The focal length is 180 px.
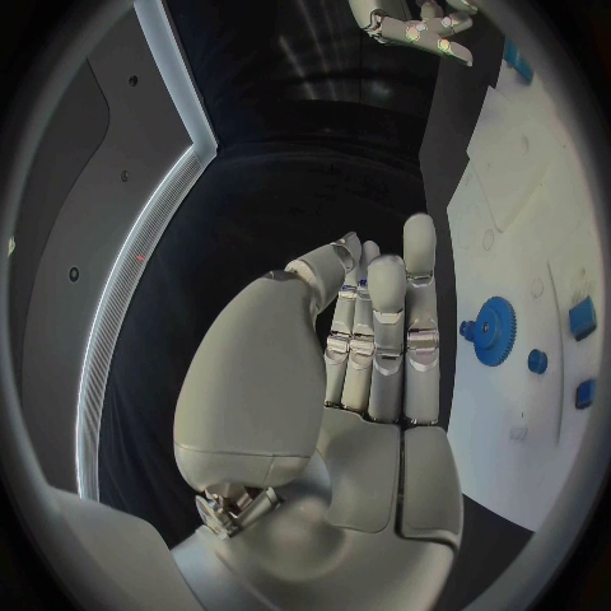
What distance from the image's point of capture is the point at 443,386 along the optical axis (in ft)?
0.708

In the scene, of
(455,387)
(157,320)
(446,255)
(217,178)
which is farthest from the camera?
(217,178)

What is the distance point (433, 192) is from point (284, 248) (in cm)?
60.8

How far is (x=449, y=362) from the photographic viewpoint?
0.704 ft

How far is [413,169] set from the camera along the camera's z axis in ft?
2.632

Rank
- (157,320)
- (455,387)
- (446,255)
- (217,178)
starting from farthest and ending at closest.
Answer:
(217,178) > (157,320) > (446,255) > (455,387)

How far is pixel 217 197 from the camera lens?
1003mm

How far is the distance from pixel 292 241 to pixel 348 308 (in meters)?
0.709

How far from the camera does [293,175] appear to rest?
0.909 m

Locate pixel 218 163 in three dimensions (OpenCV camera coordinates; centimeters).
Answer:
(-75.2, -96.4, 116.1)

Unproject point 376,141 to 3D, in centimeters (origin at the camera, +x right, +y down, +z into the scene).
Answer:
(44.6, -86.3, 89.2)

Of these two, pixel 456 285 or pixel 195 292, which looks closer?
pixel 456 285

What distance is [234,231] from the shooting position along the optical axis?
87.0 cm

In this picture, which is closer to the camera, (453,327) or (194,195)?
(453,327)

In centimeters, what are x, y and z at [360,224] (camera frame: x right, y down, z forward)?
(24.0, -29.9, 73.8)

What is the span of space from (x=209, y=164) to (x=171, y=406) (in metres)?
1.513

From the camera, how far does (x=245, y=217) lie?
0.885 meters

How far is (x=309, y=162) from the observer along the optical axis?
3.023ft

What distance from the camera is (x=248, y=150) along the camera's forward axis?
110.3cm

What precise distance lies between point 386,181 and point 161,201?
5.171 feet

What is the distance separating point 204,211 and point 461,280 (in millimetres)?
1317

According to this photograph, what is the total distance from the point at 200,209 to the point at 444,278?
1.353 meters

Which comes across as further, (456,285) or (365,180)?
(365,180)
